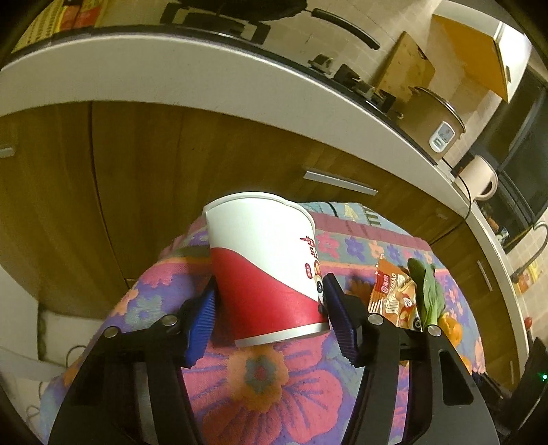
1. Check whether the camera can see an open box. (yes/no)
No
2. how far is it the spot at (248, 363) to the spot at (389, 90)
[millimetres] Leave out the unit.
1008
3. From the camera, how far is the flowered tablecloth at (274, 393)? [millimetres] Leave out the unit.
100
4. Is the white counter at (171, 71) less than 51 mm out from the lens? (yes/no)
No
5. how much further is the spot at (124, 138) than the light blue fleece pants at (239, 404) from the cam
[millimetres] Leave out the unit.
Not in this picture
